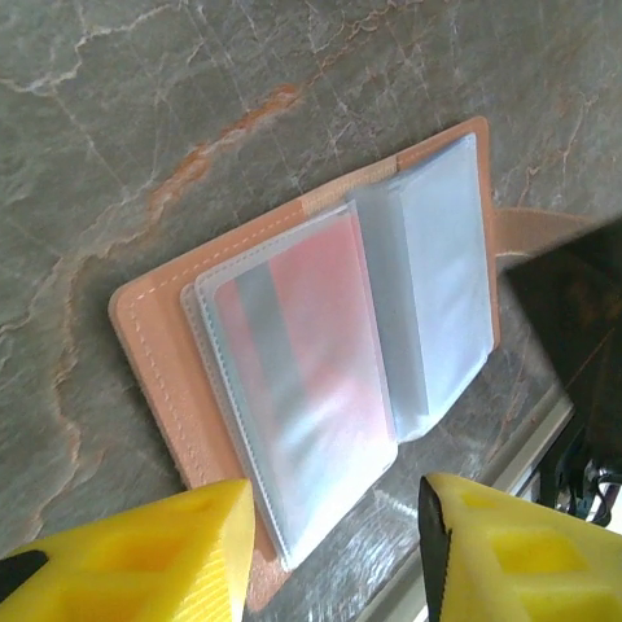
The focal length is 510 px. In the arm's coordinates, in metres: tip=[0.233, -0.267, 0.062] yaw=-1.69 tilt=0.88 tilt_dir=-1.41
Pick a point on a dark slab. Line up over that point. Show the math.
Dark slab: at (621, 325)
Going straight down, the gripper lands at: (202, 432)
Error right in the picture: about 0.111 m
Error up in the picture: about 0.012 m
Picture right, in the arm's axes = (cos(yaw), sin(yaw)) = (cos(-1.69), sin(-1.69)) = (-0.119, -0.993)
Picture up, in the arm's axes = (-sin(yaw), cos(yaw)) = (0.993, -0.119)
Move = error right * picture right + error up * picture up = 0.111 * (-0.119, -0.993) + 0.012 * (0.993, -0.119) = (-0.001, -0.112) m
Goal = tip + move = (0.233, -0.267) + (-0.001, -0.112) = (0.232, -0.379) m
Distance to move = sqrt((-0.001)^2 + (-0.112)^2) = 0.112 m
Lined up before moving (within 0.02 m)? 0.112 >= 0.02, so no
